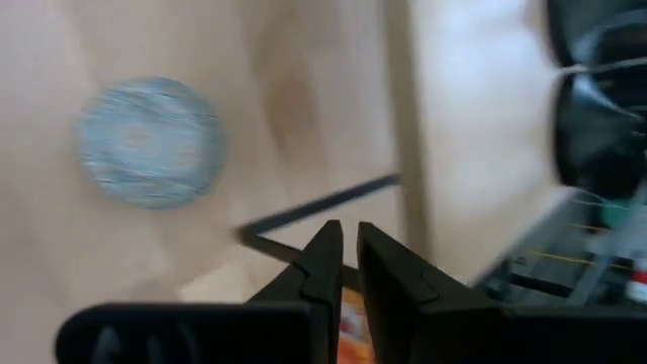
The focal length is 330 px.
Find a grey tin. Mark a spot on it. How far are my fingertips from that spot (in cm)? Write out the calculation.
Where the fingertips would meet: pixel (353, 236), depth ≈ 10.9 cm
Grey tin: pixel (150, 143), depth ≈ 18.2 cm
Forward = object depth - fingertip depth = 18.2 - 10.9 = 7.3 cm
Right of the fingertips ≈ -10.6 cm
Down from the fingertips ≈ -3.9 cm
Straight-line distance = sqrt(forward^2 + right^2 + down^2) = sqrt(7.3^2 + (-10.6)^2 + (-3.9)^2) = 13.4 cm
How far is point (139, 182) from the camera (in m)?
0.179
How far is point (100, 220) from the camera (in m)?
0.169
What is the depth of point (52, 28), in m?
0.153
